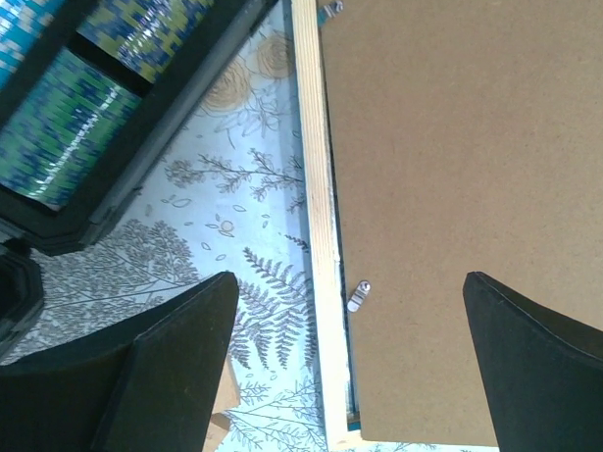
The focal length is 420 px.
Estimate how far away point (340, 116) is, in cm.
26.7
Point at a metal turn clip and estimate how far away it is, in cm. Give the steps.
Location: (360, 295)
Endpoints: (349, 312), (367, 281)
Apparent size = √((367 − 349)² + (312 − 281)²) = 36 px
Real size ≈ 2.5 cm
Depth = focal length × real size ÷ apparent size = 420 × 2.5 ÷ 36 = 29.2 cm
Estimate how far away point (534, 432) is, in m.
0.09
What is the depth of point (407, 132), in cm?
26.5
